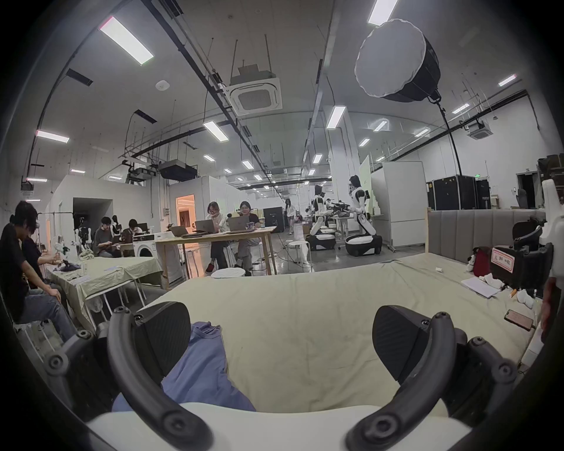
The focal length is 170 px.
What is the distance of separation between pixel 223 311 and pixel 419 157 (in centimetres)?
940.8

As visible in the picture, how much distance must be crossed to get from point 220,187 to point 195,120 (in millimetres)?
3461

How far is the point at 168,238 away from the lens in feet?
6.953

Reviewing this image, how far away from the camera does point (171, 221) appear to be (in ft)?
22.465

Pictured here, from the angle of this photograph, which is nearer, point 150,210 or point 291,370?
point 291,370

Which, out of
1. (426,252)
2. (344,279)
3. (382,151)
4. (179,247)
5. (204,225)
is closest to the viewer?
(344,279)

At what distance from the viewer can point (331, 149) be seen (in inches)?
226.92

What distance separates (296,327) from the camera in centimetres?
54.9

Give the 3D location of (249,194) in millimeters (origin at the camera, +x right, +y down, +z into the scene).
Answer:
(-1766, -1688, 8850)

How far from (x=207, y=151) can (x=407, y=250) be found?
9.367 meters

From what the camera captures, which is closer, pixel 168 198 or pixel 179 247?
pixel 179 247

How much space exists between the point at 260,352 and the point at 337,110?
4.640m

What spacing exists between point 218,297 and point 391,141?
32.621ft

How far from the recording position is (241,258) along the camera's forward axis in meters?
2.594

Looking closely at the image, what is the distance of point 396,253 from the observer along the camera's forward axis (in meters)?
2.629

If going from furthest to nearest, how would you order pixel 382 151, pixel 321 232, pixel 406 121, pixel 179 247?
pixel 382 151 → pixel 406 121 → pixel 321 232 → pixel 179 247

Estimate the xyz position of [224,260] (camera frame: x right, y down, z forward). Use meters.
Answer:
(-0.974, 0.581, 2.658)

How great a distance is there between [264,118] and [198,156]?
4322mm

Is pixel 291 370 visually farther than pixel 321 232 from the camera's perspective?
No

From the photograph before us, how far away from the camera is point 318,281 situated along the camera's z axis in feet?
3.164

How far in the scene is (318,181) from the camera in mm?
8159

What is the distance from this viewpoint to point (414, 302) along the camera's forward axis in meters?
0.520

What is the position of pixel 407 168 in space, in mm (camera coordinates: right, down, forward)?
(2530, -1163, 2654)
